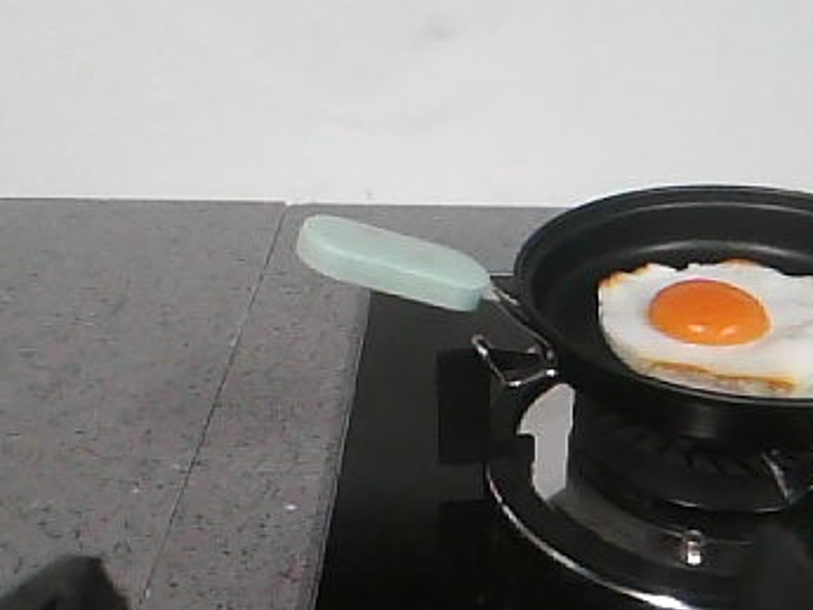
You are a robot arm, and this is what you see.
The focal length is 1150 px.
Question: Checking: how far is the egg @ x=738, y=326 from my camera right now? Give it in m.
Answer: 0.411 meters from the camera.

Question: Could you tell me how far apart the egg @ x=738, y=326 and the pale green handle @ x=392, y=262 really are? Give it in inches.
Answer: 5.1 inches

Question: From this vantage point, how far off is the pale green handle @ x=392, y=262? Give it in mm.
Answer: About 371 millimeters.

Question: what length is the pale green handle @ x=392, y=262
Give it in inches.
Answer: It comes to about 2.5 inches.

